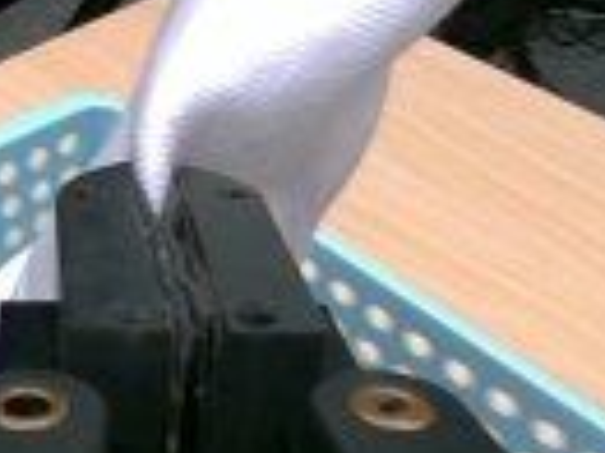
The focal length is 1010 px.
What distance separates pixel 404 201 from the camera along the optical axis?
503 millimetres

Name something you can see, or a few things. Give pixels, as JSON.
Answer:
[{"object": "sock", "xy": [297, 16]}]

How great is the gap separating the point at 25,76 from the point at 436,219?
23.2cm

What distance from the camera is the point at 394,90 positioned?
1.883ft

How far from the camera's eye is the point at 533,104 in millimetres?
580

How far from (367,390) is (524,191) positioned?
45.6 centimetres

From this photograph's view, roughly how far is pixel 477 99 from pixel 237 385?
0.52 m

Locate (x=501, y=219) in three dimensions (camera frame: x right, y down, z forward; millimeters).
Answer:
(88, -4, 501)

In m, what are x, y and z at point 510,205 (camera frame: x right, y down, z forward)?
(0.094, -0.010, 0.510)

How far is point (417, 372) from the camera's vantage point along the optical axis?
0.34 meters

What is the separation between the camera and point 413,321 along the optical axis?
33.3cm

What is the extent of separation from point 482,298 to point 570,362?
0.142 ft

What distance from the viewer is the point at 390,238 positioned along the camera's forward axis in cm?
48.0

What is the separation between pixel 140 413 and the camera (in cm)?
7.9

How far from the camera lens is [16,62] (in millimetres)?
551
